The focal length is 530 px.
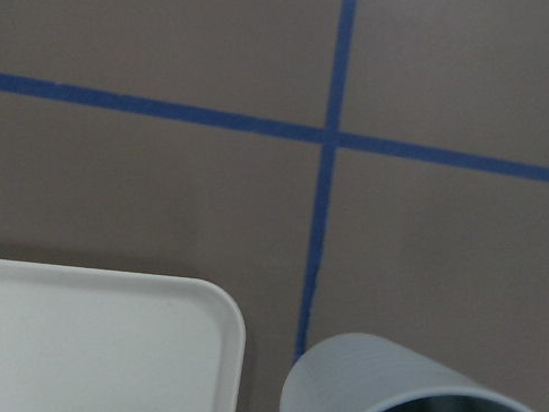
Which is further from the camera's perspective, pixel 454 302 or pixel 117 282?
pixel 454 302

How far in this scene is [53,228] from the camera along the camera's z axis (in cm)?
29.2

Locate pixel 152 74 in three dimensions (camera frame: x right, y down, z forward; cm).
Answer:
(-7.2, -7.8, 30.8)

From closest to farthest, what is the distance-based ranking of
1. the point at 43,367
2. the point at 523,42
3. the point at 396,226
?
the point at 43,367 < the point at 396,226 < the point at 523,42

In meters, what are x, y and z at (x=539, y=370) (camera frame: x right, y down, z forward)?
(0.181, 0.113, 0.370)

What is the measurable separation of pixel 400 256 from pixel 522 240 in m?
0.092

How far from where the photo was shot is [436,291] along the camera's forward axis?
35.2cm

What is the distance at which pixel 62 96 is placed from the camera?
0.295m

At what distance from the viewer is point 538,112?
37.5 cm

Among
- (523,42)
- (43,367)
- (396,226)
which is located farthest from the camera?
(523,42)

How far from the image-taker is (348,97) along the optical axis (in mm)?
339

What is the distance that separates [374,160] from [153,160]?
0.140m

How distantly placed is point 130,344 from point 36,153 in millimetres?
121

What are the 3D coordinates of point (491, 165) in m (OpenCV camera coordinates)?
(0.147, -0.027, 0.364)

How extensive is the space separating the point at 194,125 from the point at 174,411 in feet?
0.552

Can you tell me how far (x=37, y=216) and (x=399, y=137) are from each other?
0.746ft

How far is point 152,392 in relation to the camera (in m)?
0.301

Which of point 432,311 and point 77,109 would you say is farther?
point 432,311

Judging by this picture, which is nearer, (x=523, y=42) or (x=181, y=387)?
(x=181, y=387)

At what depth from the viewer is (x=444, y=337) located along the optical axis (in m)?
0.353

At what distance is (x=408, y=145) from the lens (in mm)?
349

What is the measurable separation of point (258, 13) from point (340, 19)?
5.4cm

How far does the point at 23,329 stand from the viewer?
11.20 inches
